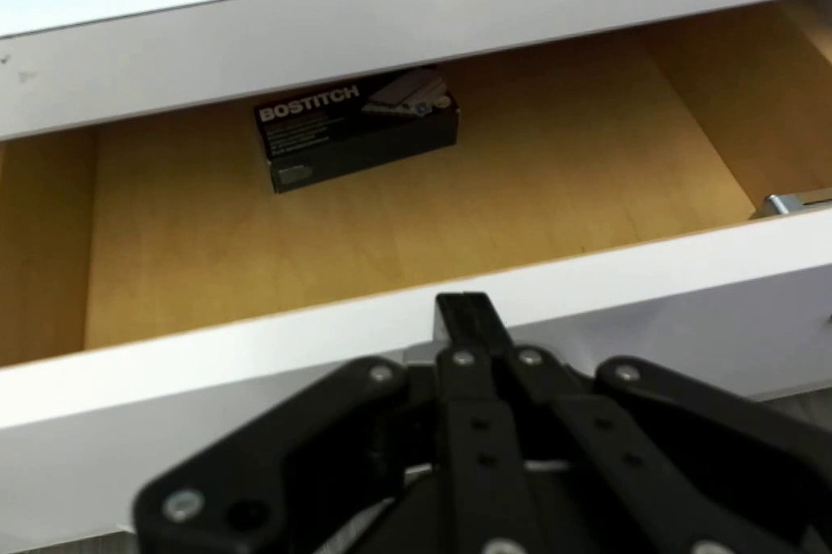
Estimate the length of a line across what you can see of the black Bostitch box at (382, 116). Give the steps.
Physical span ≈ 11.1 cm
Opposite edges: (263, 150), (453, 96)
Span in the image = sqrt((453 - 263)^2 + (150 - 96)^2) = 198 px
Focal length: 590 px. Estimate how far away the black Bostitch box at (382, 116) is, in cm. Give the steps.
Distance = focal length * physical span / span in the image = 590 * 11.1 / 198 = 33.1 cm
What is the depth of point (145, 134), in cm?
37.4
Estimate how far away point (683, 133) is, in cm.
33.6
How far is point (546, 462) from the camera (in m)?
0.101
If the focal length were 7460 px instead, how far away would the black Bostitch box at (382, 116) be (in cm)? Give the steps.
Distance = focal length * physical span / span in the image = 7460 * 11.1 / 198 = 418.2 cm
